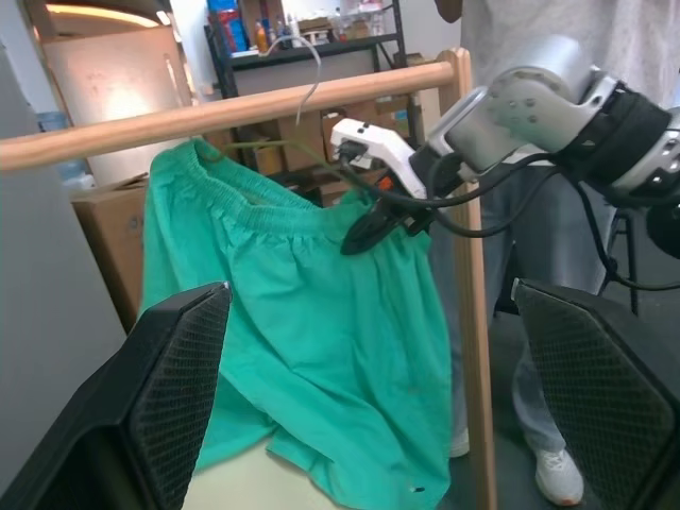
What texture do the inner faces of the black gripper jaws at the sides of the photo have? A fine mesh or grid texture
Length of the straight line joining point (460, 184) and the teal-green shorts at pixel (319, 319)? 18.4 cm or so.
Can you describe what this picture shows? A robot arm reaches toward a pair of green shorts hanging at a wooden rack, with a person standing behind it and shelves and boxes in the background.
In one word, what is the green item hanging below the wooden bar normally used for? Wearing
